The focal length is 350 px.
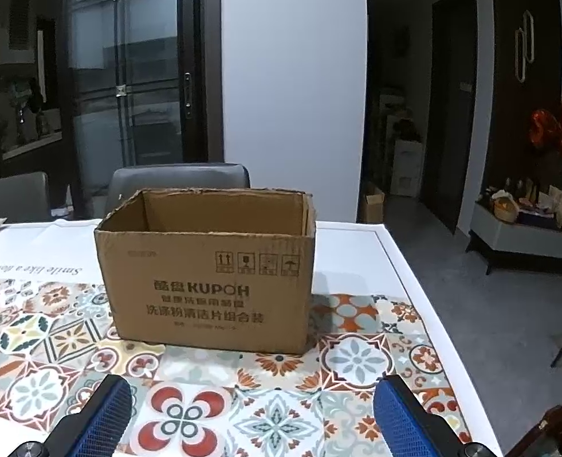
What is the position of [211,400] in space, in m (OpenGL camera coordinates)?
(-0.070, -0.174, -0.325)

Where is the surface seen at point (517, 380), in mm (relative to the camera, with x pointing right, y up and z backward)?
(1096, -633, -1234)

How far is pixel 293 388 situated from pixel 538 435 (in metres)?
0.345

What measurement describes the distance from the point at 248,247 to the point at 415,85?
12.595 feet

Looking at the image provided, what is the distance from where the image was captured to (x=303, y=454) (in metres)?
0.269

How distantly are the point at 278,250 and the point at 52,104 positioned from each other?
382.3cm

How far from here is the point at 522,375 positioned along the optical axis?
49.58 inches

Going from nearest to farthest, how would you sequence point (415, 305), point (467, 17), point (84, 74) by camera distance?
point (415, 305) < point (84, 74) < point (467, 17)

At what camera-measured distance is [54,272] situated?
55.7 centimetres

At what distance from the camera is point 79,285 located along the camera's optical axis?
517mm

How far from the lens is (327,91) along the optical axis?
1.411 metres

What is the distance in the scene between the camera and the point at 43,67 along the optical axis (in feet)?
9.079

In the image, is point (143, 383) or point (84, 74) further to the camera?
point (84, 74)

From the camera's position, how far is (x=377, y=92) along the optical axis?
3787 mm

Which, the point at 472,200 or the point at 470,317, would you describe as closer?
the point at 470,317

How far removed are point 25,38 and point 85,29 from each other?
59.05 inches

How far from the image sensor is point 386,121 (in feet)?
12.033

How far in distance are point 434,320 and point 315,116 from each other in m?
1.165

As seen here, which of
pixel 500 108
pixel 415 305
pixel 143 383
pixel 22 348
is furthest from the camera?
pixel 500 108

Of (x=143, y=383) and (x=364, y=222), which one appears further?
(x=364, y=222)

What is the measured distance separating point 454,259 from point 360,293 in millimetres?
2125

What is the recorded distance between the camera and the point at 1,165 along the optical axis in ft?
5.616

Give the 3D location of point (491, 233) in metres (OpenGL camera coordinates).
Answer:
(1.425, 0.012, -2.095)
